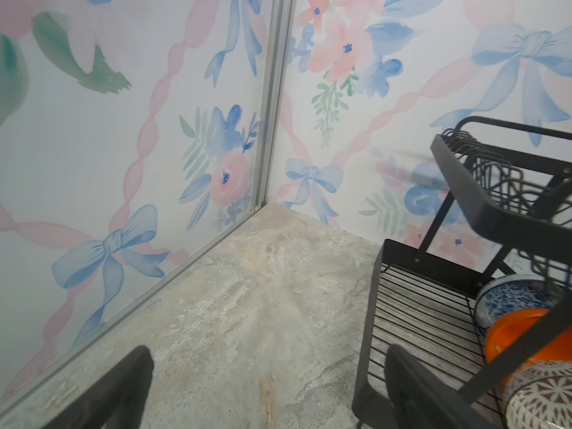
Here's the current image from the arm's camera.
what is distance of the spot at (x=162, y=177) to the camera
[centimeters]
35.1 cm

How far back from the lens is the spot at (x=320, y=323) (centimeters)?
35.6 cm

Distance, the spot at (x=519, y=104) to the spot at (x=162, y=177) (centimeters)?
57.4 cm

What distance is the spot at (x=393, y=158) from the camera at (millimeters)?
513 mm

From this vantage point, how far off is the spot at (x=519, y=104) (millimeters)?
417 mm

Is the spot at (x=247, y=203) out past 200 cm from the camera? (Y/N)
N

